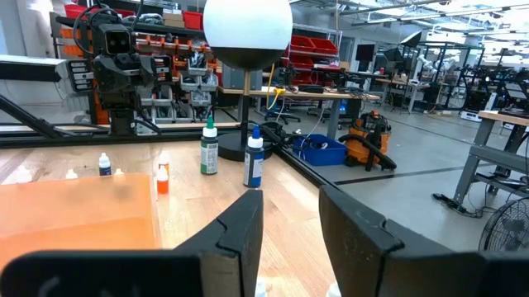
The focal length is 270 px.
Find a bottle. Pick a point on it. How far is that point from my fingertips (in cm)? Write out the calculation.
Where the fingertips would meet: at (291, 194), depth ≈ 10.9 cm
Bottle: at (208, 140), depth ≈ 52.2 cm
Ahead = object depth − fingertip depth = 52.2 − 10.9 = 41.3 cm
Right of the fingertips ≈ -12.3 cm
Down from the fingertips ≈ -3.5 cm
Total distance = √(ahead² + right² + down²) = √(41.3² + (-12.3)² + (-3.5)²) = 43.2 cm
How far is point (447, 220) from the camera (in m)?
1.954
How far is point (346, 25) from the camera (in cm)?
506.3
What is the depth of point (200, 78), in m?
2.238
